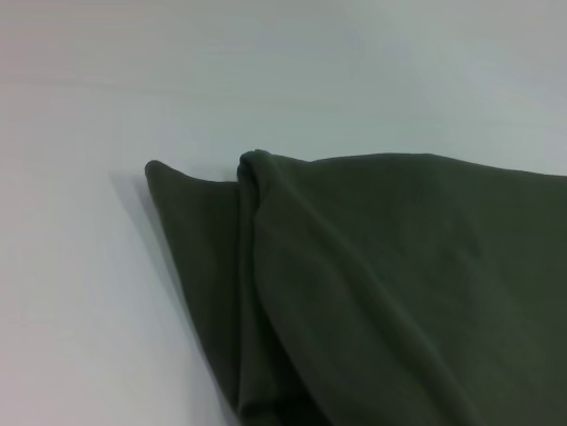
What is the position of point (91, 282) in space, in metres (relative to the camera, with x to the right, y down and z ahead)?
(-0.080, 0.029, 0.265)

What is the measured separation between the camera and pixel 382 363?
23.7cm

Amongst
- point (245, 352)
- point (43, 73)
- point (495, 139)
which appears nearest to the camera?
point (245, 352)

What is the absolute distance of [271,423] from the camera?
0.232 meters

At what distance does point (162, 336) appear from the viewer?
257 mm

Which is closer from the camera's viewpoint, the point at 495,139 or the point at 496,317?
the point at 496,317

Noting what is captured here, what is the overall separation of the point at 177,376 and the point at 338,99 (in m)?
0.286

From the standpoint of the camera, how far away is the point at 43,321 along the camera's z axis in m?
0.243

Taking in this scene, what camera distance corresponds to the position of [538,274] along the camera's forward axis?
13.91 inches

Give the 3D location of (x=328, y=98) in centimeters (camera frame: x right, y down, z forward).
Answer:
(3.3, -8.4, 47.2)

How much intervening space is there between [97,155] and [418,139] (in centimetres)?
24.2

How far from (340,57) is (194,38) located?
13.0 cm

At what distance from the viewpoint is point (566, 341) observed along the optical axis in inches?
12.59

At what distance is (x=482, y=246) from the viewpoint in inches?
13.27

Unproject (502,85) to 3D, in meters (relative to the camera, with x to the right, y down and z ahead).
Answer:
(0.206, -0.120, 0.615)

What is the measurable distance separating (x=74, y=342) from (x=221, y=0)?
0.377m

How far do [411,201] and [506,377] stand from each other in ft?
0.329

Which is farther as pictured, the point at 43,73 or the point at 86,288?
the point at 43,73

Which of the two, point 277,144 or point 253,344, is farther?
point 277,144

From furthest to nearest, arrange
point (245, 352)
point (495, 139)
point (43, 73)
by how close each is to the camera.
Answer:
point (495, 139)
point (43, 73)
point (245, 352)

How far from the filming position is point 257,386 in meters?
0.235

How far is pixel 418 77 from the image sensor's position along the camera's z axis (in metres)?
0.563

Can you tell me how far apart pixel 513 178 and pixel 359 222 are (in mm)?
157
